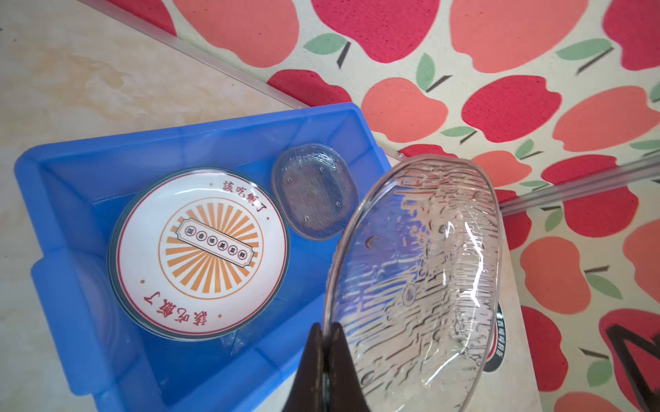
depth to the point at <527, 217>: 70.8 centimeters
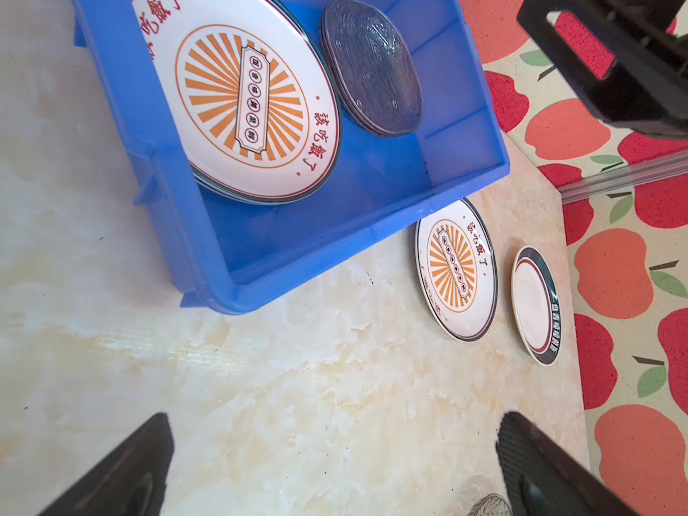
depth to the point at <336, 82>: 31.5 centimeters
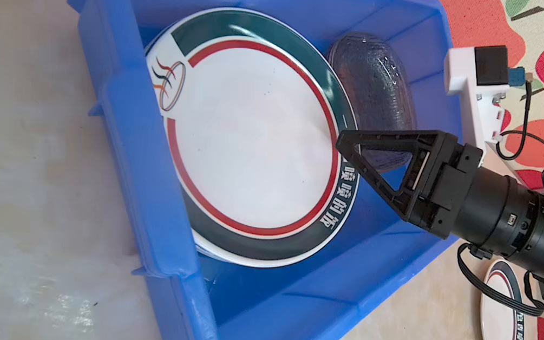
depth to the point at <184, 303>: 18.3 centimeters
